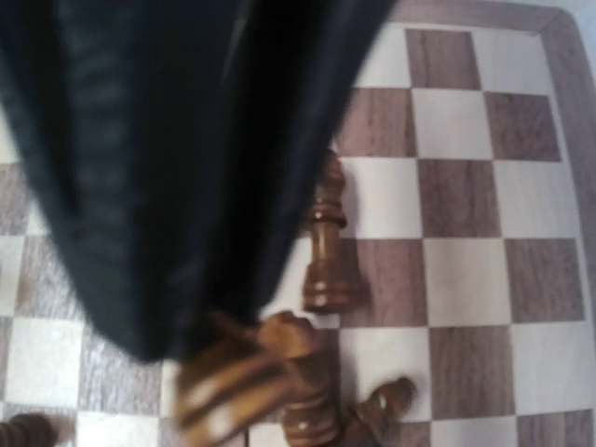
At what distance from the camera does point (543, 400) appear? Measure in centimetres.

Around 14.4 cm.

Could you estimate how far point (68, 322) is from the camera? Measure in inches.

About 6.1 in.

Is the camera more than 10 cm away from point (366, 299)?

yes

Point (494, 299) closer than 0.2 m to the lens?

yes

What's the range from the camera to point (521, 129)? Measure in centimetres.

Estimated at 17.5 cm.

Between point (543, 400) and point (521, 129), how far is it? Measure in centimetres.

10.2 cm or so.

